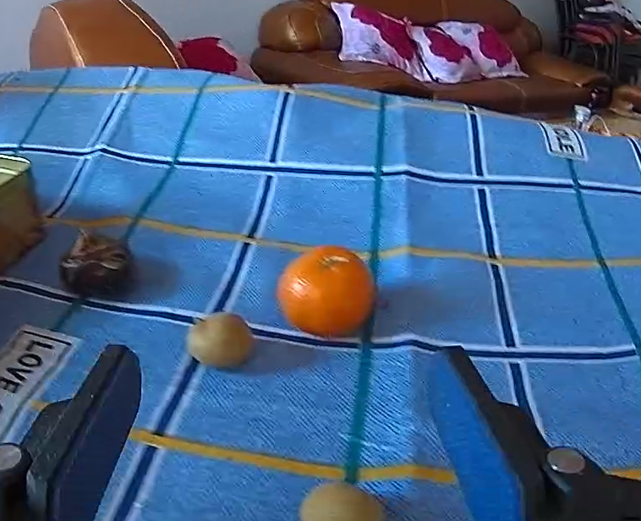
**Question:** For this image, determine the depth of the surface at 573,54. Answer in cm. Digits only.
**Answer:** 339.2

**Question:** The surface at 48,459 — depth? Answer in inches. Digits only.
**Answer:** 2.8

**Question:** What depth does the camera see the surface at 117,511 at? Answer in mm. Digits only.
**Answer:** 164

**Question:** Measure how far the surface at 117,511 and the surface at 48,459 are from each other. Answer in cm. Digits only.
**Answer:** 11.5

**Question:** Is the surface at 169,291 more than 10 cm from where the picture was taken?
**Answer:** Yes

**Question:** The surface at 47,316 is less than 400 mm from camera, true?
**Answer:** Yes

